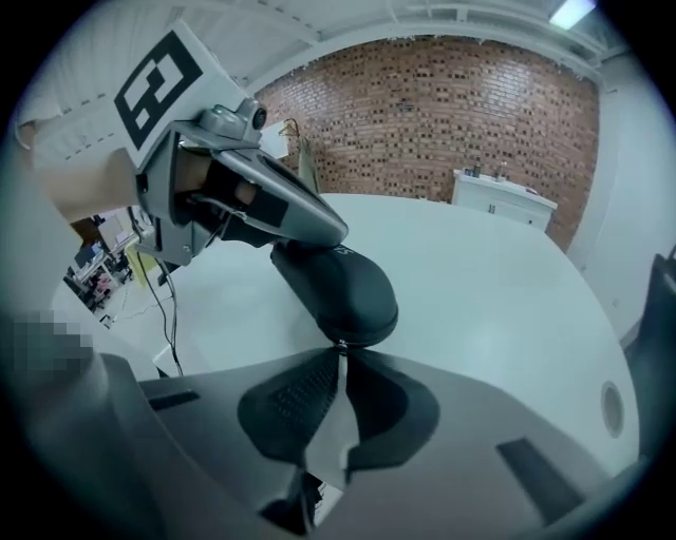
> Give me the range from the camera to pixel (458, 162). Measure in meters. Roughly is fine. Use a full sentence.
The depth of pixel (458, 162) is 1.3 m.
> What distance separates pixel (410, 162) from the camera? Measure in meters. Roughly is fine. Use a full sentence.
Pixel (410, 162) appears at a camera distance of 1.5 m.
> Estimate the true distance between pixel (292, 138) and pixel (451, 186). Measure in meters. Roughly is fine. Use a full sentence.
The estimated distance from pixel (451, 186) to pixel (292, 138) is 2.0 m.
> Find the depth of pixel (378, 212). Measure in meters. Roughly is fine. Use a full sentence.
From the look of it, pixel (378, 212) is 0.4 m from the camera.
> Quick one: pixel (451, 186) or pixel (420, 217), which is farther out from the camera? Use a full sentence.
Of pixel (420, 217) and pixel (451, 186), the more remote from the camera is pixel (451, 186).
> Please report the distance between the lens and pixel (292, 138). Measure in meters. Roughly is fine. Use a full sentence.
The camera is separated from pixel (292, 138) by 1.6 m.
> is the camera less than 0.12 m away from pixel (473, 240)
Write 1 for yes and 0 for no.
0
